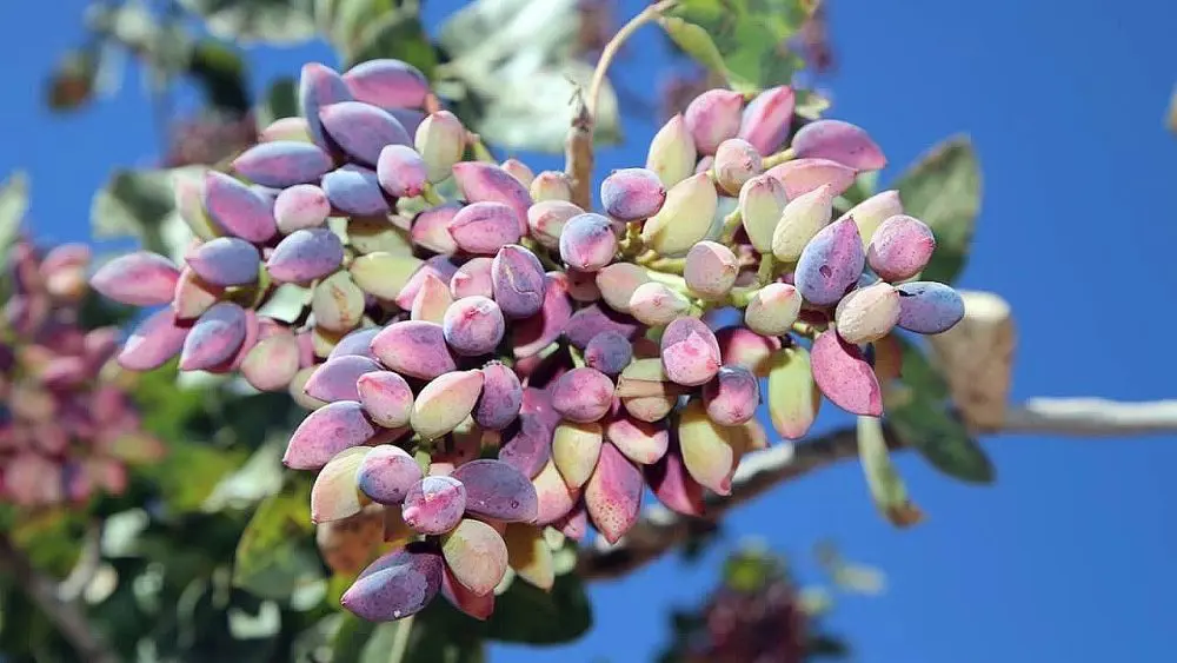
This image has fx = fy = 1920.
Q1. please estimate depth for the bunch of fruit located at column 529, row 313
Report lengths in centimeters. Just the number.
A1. 35.3

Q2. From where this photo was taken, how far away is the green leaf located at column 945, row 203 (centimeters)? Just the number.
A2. 51.1

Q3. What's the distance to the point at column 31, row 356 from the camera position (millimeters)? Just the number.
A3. 589

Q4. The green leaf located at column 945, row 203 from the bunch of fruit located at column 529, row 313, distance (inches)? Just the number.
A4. 7.6

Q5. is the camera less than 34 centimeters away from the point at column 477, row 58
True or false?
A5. False

